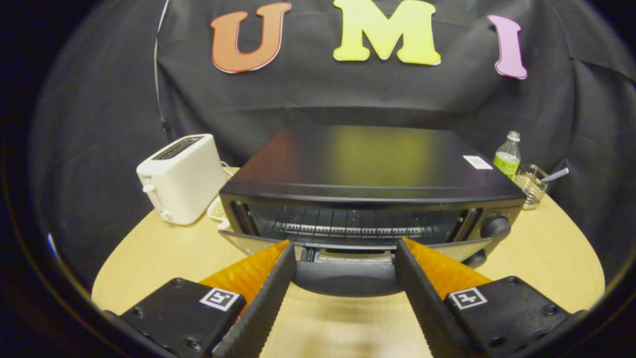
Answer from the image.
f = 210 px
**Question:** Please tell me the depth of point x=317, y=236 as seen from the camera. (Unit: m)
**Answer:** 0.317 meters

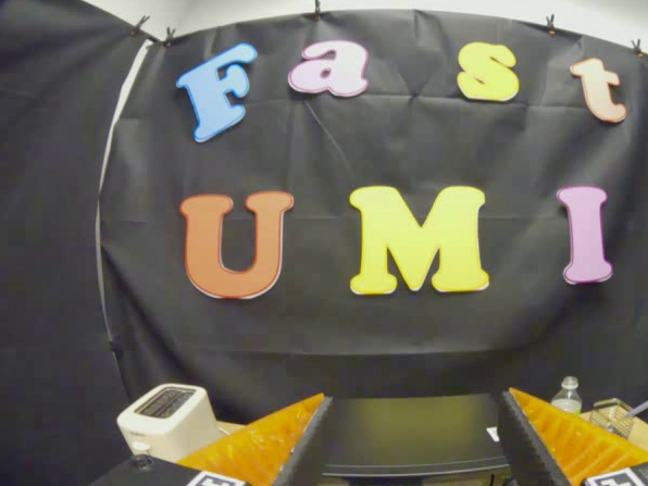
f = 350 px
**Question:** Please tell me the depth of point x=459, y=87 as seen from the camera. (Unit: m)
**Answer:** 0.822 meters

